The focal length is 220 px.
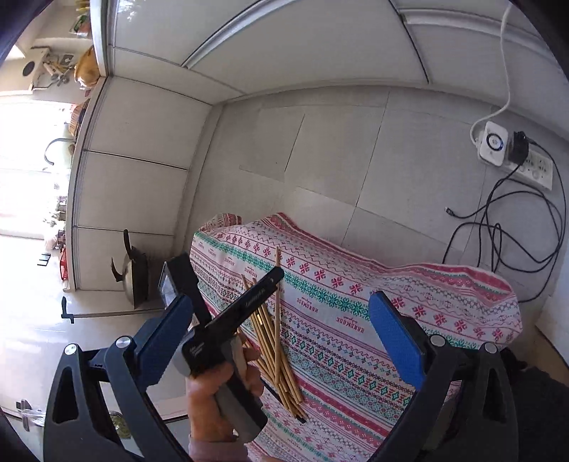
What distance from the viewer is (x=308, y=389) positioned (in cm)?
28.4

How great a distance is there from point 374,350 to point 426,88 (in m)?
0.585

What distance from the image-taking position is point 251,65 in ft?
1.717

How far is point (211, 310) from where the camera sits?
1.620ft

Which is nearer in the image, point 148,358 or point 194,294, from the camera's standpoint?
point 148,358

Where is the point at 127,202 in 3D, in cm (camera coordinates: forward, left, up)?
(95.0, 82.0, 17.4)

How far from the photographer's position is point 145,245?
110.7cm

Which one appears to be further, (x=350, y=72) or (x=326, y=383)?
(x=350, y=72)

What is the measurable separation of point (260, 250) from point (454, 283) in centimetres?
32.6

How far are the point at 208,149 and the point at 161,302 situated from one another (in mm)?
903

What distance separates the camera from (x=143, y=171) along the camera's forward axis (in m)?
0.954

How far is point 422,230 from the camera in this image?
1.366 feet

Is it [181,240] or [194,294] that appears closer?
[194,294]

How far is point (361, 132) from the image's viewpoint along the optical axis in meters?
0.531

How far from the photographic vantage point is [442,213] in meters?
0.382

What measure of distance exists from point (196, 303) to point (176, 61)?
2.655ft

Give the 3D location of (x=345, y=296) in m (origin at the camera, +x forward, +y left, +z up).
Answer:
(0.258, -0.080, -0.077)

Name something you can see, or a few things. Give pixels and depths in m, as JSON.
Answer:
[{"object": "worktop", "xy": [355, 320], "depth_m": 0.247}]
